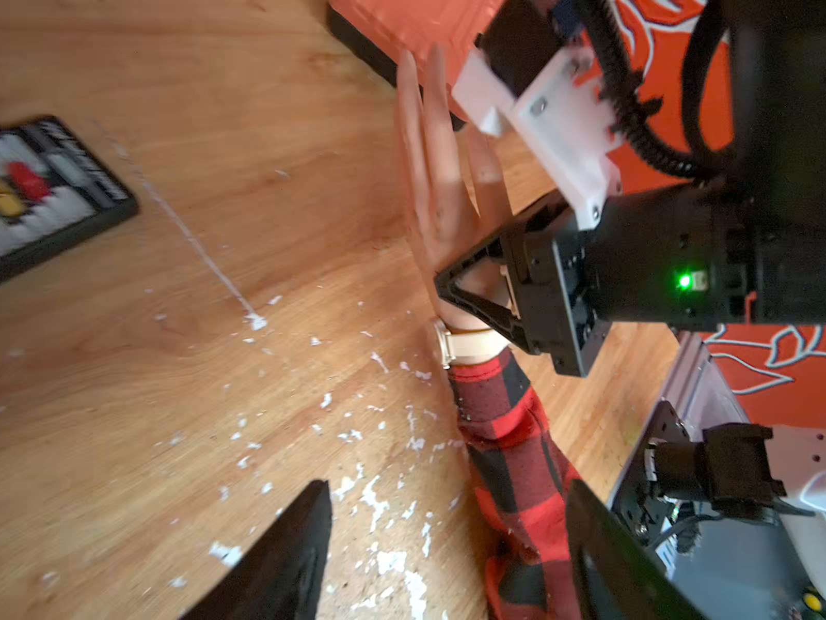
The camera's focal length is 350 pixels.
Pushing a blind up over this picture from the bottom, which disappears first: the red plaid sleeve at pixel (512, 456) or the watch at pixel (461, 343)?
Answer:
the red plaid sleeve
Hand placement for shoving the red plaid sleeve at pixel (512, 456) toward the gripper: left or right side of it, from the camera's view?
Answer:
right
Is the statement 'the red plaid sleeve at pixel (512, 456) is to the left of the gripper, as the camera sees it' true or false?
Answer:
false
